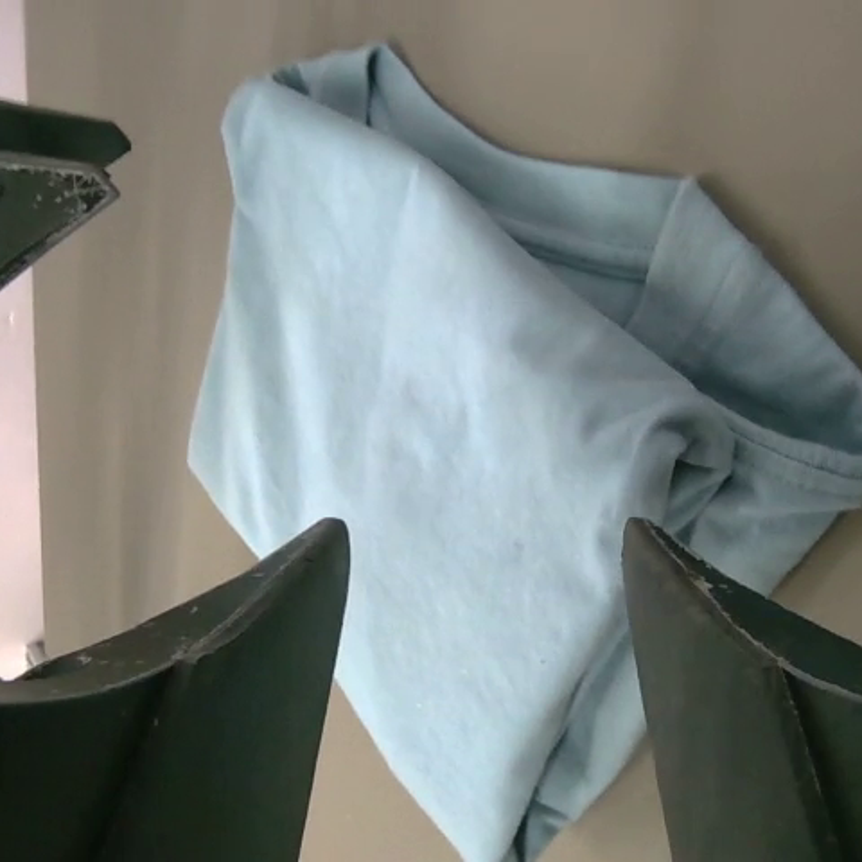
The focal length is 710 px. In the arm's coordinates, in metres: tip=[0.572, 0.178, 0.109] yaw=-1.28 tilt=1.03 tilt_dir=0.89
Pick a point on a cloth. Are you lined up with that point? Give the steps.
Cloth: pixel (489, 354)
Spot straight below the gripper: (605, 505)
Offset right in the picture ~ -0.040 m
Offset up in the picture ~ 0.039 m
Picture right, in the arm's axes = (cos(yaw), sin(yaw)) = (cos(-1.28), sin(-1.28)) = (0.287, -0.958)
Picture up, in the arm's axes = (-sin(yaw), cos(yaw)) = (0.958, 0.287)
Move = offset right * picture right + offset up * picture up = -0.040 * (0.287, -0.958) + 0.039 * (0.958, 0.287) = (0.026, 0.050) m
New position = tip + move = (0.572, 0.178) + (0.026, 0.050) = (0.598, 0.228) m
Length of the move = sqrt(0.026**2 + 0.050**2) = 0.056 m
Lined up (within 0.02 m)? 0.056 >= 0.02, so no
